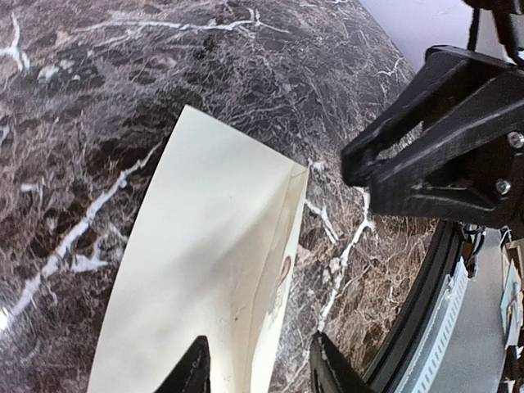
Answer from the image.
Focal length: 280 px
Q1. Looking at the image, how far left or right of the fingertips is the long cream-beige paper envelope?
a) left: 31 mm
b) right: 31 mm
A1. a)

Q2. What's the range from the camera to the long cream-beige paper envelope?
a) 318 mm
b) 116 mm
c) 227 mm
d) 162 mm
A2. d)

